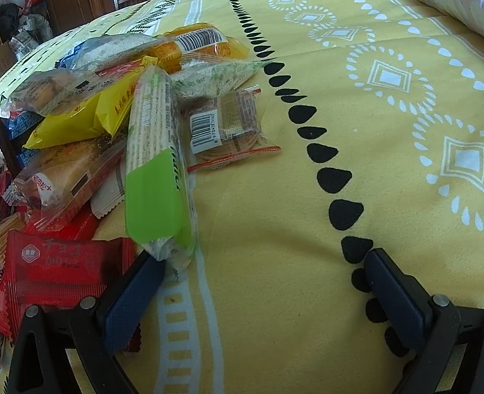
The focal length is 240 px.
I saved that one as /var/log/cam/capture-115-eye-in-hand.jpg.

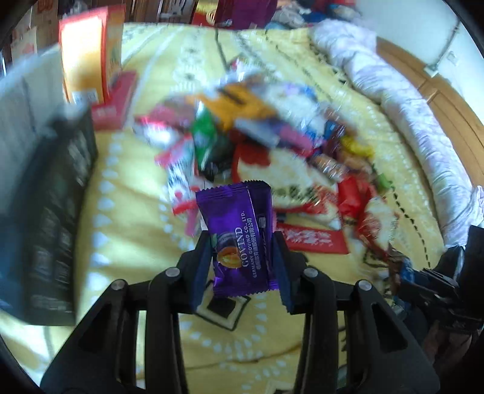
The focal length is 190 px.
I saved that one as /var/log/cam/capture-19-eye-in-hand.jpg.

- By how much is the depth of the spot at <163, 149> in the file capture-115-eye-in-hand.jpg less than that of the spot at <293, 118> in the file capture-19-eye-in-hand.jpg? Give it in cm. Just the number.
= 11.6
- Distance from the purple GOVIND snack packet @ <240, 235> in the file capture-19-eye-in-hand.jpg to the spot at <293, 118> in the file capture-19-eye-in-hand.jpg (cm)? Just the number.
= 17.0
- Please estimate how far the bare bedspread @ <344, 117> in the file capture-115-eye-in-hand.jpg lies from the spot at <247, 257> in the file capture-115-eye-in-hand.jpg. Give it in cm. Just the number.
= 10.6
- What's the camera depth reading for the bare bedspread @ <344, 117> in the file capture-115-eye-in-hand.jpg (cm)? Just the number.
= 13.7
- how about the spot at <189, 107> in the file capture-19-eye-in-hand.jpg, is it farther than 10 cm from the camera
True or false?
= true
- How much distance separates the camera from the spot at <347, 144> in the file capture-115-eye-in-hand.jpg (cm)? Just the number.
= 12.5
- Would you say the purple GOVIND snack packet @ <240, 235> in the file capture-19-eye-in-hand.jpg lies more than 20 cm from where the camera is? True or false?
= false
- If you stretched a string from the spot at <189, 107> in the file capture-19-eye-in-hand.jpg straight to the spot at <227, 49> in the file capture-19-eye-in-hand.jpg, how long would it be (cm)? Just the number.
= 50.9
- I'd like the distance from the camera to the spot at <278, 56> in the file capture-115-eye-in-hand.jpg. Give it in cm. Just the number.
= 20.0
